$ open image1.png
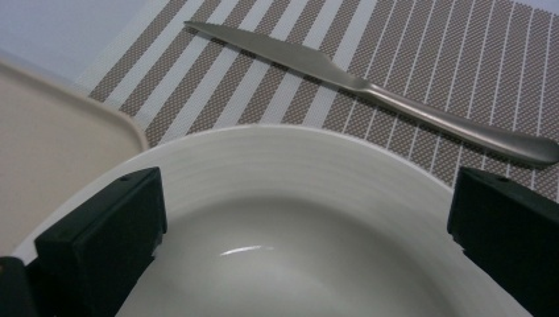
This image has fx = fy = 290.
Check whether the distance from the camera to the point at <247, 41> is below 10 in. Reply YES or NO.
YES
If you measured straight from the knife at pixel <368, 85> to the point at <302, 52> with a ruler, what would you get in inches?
1.8 in
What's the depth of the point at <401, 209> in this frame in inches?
4.5 in
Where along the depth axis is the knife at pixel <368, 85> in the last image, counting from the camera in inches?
6.7 in
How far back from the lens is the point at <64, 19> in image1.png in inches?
7.6 in
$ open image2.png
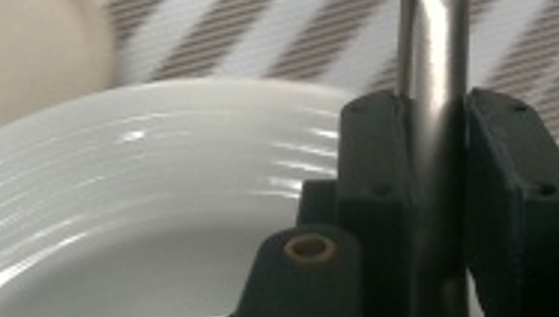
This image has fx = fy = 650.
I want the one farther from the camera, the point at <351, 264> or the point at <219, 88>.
the point at <219, 88>
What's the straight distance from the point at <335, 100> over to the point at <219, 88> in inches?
0.9 in
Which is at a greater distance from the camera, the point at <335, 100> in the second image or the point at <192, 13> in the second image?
the point at <192, 13> in the second image
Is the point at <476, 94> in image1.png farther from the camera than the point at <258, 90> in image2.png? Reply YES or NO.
YES
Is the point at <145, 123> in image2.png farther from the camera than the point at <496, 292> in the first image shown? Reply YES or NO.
YES
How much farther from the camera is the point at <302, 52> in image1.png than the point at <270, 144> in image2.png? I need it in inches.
1.9 in
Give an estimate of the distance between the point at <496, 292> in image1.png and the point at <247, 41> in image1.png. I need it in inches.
7.0 in
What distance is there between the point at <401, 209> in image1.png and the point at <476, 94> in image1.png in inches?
4.3 in
